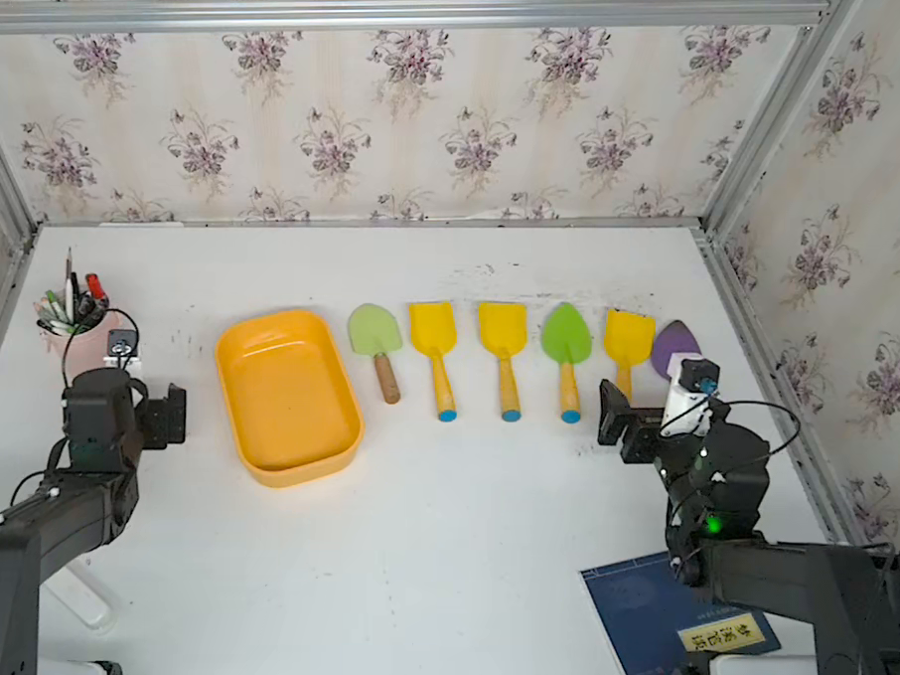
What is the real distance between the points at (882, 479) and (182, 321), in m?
0.971
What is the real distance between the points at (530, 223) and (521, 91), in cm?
26.1
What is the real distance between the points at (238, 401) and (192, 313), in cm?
17.8
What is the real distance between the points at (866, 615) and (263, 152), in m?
0.951
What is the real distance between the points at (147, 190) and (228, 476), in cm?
52.4
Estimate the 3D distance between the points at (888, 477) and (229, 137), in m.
1.016
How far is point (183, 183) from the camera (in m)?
1.207
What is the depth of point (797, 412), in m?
1.066
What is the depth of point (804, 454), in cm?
100.1
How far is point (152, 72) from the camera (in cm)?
106.1
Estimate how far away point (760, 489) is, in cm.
66.8
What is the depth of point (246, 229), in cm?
127.0
